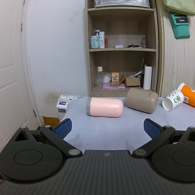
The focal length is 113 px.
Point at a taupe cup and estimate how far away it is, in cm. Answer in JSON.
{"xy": [142, 99], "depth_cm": 36.2}
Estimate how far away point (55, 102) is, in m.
1.291
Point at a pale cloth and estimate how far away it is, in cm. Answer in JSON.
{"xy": [108, 133], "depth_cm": 29.2}
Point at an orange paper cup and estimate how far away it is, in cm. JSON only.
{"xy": [192, 95], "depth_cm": 38.2}
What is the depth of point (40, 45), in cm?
103.5
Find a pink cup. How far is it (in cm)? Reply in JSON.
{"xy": [105, 106], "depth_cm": 34.7}
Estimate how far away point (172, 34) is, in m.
0.561
